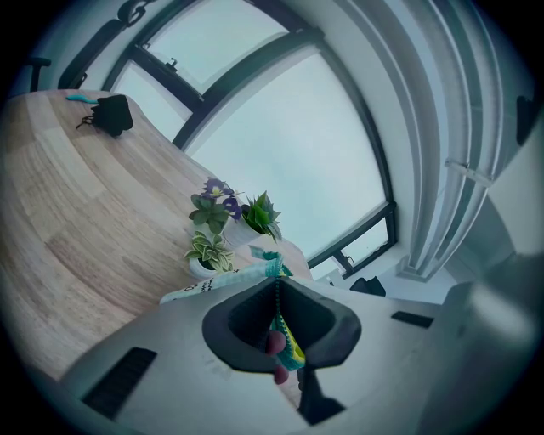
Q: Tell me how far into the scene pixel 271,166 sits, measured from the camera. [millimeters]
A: The range from the camera to pixel 271,166 is 873 mm.
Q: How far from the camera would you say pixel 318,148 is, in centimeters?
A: The depth of pixel 318,148 is 83.7 cm.
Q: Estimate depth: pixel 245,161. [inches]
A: Pixel 245,161 appears at a camera distance of 32.5 in.
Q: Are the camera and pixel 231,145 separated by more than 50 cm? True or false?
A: true
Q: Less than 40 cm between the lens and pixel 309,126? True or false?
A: false
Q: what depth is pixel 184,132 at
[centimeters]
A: The camera sees pixel 184,132 at a depth of 57.0 cm.
